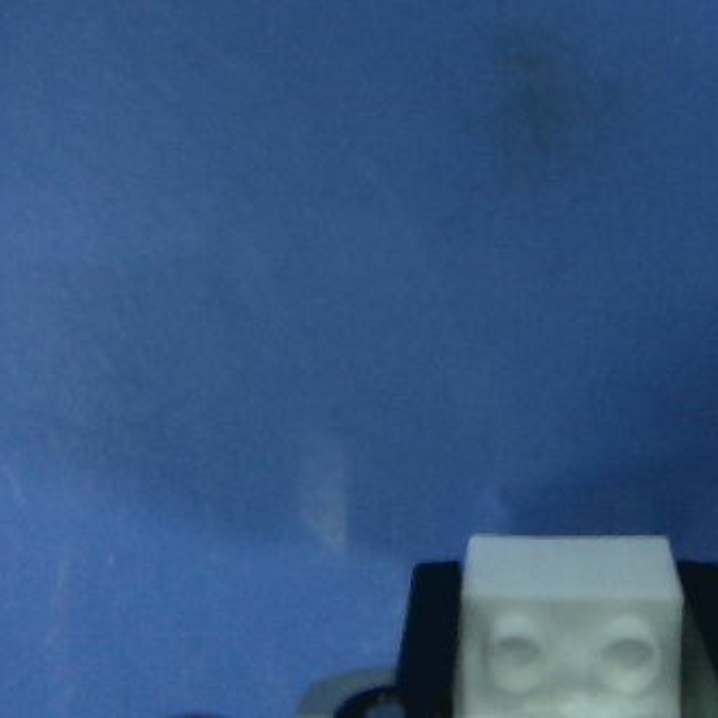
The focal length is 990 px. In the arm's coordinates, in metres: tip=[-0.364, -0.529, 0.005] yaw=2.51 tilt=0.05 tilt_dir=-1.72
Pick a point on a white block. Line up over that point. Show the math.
White block: at (570, 641)
Going straight down, the gripper lands at: (577, 614)
Error right in the picture ~ -0.002 m
Error up in the picture ~ 0.002 m
Picture right, in the arm's axes = (cos(yaw), sin(yaw)) = (cos(2.51), sin(2.51)) = (-0.807, 0.590)
Picture up, in the arm's axes = (-sin(yaw), cos(yaw)) = (-0.590, -0.807)
Move = error right * picture right + error up * picture up = -0.002 * (-0.807, 0.590) + 0.002 * (-0.590, -0.807) = (0.000, -0.003) m
Goal = tip + move = (-0.364, -0.529) + (0.000, -0.003) = (-0.364, -0.532) m
Length of the move = sqrt(0.000**2 + (-0.003)**2) = 0.003 m
Lined up already (within 0.02 m)? 0.003 < 0.02, so yes
